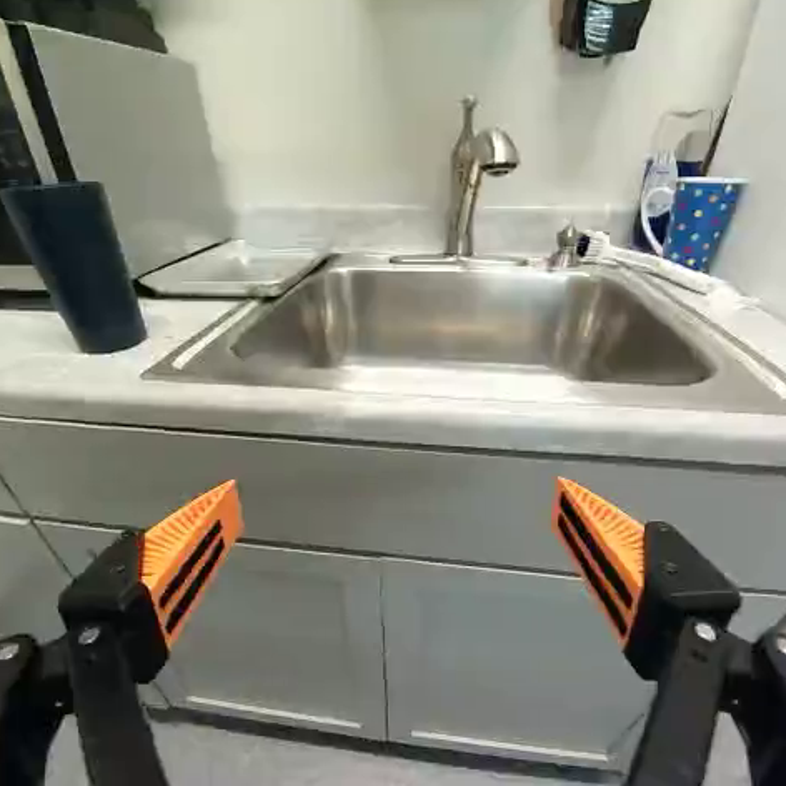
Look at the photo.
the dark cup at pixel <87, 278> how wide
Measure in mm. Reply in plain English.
Side to side, the width of the dark cup at pixel <87, 278> is about 81 millimeters.
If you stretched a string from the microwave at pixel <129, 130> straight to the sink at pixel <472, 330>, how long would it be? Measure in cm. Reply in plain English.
In the real scene, the microwave at pixel <129, 130> and the sink at pixel <472, 330> are separated by 61.5 centimeters, point to point.
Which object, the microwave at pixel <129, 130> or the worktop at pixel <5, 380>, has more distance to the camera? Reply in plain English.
Of the pair the microwave at pixel <129, 130> and the worktop at pixel <5, 380>, the one farther out is the microwave.
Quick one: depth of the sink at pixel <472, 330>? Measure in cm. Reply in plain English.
Seen from the camera, the sink at pixel <472, 330> lies at a depth of 76.3 centimeters.
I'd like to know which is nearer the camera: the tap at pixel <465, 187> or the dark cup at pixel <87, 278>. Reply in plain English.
Comparing the tap at pixel <465, 187> with the dark cup at pixel <87, 278>, the nearer to the camera is the dark cup.
